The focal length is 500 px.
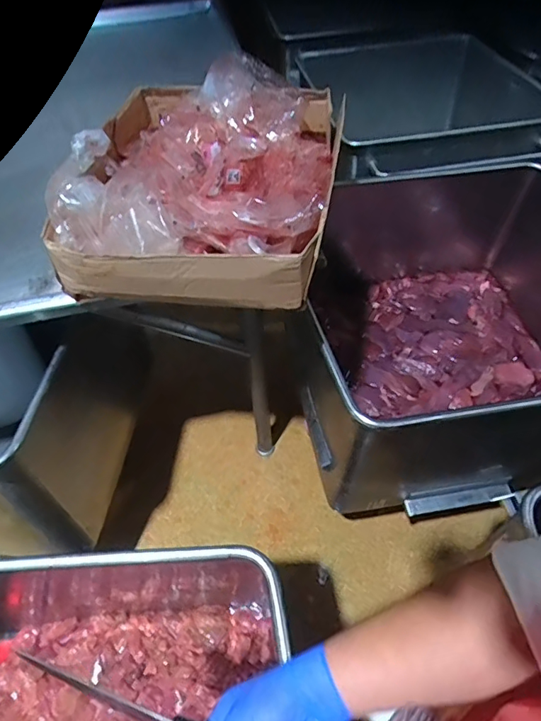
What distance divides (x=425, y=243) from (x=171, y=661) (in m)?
1.313

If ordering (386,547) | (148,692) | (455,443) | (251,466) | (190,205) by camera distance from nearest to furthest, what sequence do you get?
(190,205), (148,692), (455,443), (386,547), (251,466)

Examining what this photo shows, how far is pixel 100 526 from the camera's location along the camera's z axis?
1.117 meters

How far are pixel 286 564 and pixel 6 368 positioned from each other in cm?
90.4

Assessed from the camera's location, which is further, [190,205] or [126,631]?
[126,631]

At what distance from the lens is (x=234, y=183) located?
0.800 metres

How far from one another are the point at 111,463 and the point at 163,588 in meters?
0.317

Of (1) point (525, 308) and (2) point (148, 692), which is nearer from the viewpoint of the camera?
(2) point (148, 692)

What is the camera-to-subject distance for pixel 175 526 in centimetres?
138.1

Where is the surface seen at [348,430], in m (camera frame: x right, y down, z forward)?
(0.138, 0.124, 0.878)

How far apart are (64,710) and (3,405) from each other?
0.783 m

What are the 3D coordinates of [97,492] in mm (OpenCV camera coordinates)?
(-387, 295, 1112)

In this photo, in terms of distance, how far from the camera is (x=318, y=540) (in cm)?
132.7

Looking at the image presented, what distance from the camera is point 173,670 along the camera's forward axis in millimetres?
958

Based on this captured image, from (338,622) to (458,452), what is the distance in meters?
0.509

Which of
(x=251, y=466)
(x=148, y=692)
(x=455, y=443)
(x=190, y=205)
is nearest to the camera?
(x=190, y=205)

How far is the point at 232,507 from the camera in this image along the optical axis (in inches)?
54.63

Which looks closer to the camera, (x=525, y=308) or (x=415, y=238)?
(x=525, y=308)

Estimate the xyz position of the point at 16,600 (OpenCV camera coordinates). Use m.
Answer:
(-0.528, 0.500, 1.034)

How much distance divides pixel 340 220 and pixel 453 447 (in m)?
0.720

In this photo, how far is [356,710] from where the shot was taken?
399 millimetres

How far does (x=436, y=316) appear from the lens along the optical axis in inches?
52.64

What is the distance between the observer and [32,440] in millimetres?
903
